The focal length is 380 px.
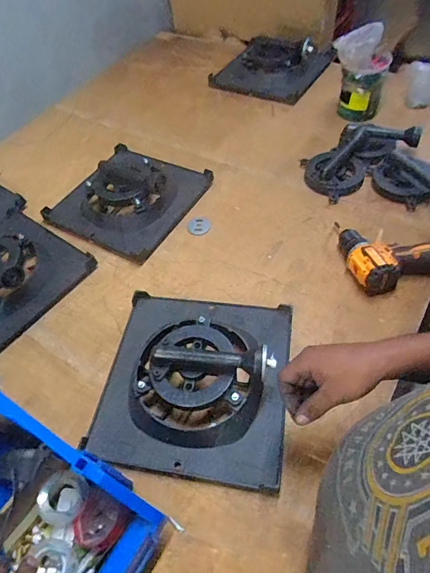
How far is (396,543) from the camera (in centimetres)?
24.1

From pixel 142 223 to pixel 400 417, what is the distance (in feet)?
2.211

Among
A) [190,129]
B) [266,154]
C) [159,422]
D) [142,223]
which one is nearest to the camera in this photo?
[159,422]

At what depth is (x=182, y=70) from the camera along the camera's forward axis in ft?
4.499

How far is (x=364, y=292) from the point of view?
723 mm

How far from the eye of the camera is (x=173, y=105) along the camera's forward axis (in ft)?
4.042

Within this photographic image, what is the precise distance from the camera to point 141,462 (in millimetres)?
567

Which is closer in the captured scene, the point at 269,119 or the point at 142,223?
the point at 142,223

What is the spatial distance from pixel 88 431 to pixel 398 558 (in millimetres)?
489

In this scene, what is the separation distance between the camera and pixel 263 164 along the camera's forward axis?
997mm

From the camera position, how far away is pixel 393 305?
0.706 metres

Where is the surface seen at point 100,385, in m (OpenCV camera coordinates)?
(-0.198, 0.171, 0.663)

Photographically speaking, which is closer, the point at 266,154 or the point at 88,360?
the point at 88,360

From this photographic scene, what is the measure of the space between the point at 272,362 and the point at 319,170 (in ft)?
1.773

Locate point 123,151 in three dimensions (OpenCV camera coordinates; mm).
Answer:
(-245, -362, 1030)

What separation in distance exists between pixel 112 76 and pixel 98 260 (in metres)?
0.821

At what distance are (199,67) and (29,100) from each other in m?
0.603

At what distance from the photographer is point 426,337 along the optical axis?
0.424 metres

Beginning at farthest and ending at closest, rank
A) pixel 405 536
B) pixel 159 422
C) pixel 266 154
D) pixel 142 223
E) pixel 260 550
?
pixel 266 154 → pixel 142 223 → pixel 159 422 → pixel 260 550 → pixel 405 536

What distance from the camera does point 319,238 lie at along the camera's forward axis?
0.820 metres

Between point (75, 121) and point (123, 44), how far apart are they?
0.549m

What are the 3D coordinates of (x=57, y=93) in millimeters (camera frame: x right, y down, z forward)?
(-499, -614, 1222)

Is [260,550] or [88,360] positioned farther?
[88,360]
